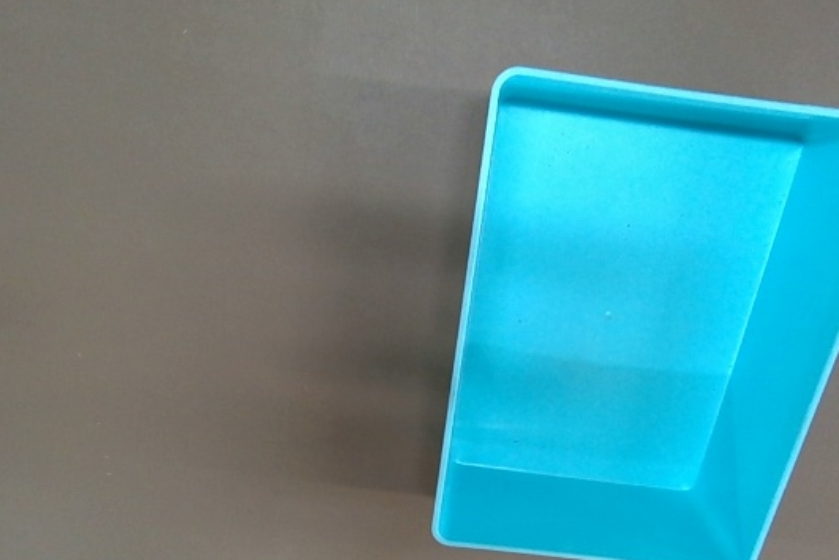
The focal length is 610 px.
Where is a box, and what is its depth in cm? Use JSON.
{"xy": [656, 325], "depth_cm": 49.2}
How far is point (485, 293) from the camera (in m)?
0.487
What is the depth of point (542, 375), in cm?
51.2
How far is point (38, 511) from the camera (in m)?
0.577
